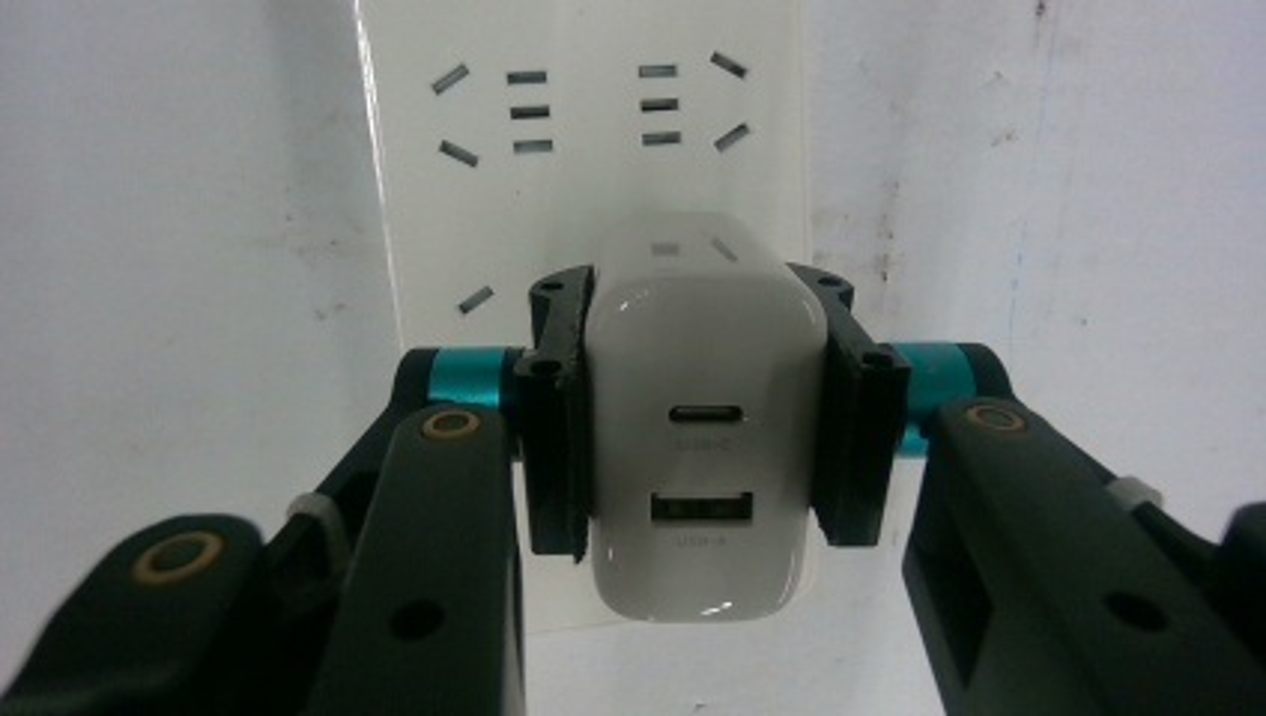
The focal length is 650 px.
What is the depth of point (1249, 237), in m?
0.18
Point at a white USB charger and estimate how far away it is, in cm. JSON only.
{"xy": [703, 434], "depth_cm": 8.9}
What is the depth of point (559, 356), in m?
0.08
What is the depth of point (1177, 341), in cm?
18.4
